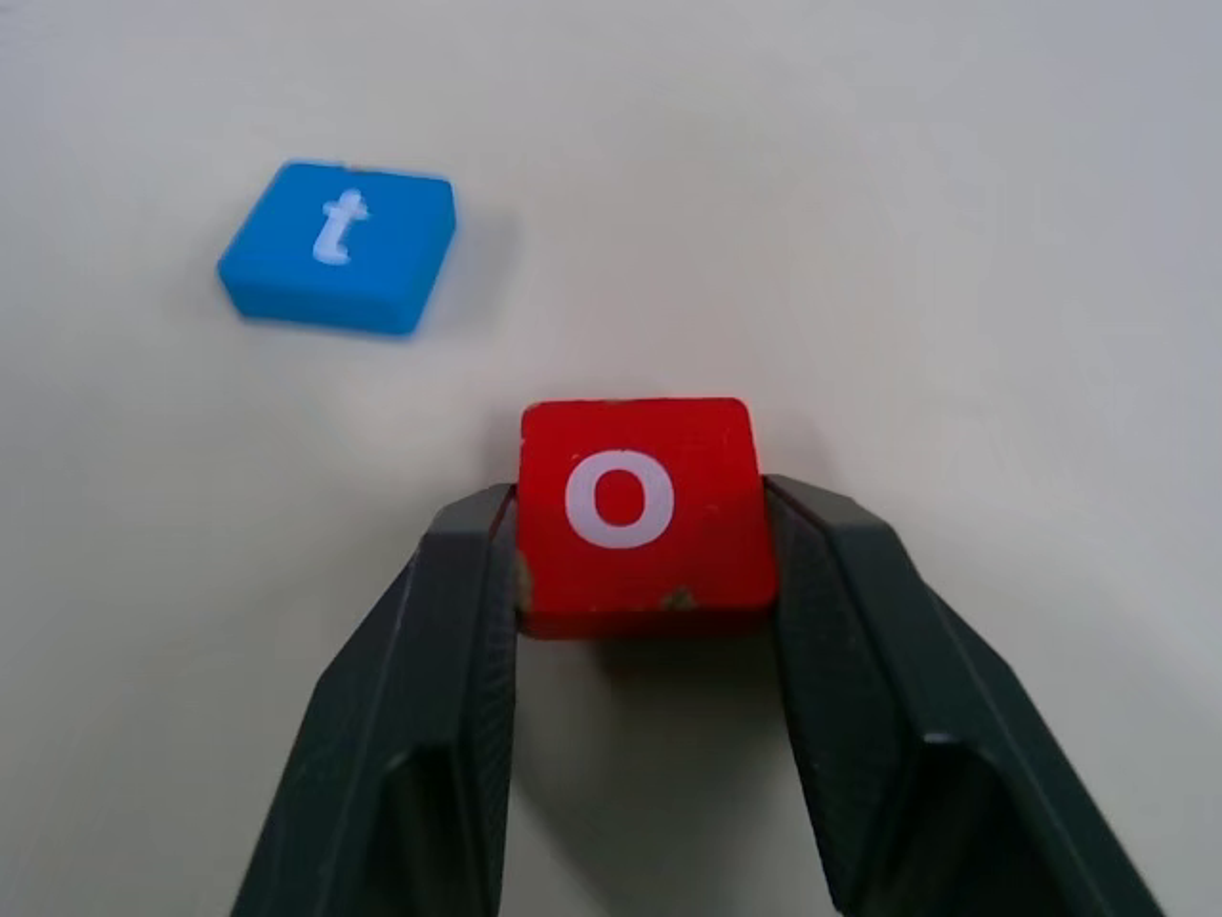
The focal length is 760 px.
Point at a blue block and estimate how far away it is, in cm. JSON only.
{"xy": [340, 247], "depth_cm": 11.8}
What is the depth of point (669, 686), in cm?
9.8
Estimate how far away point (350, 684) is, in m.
0.064
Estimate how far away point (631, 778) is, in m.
0.090
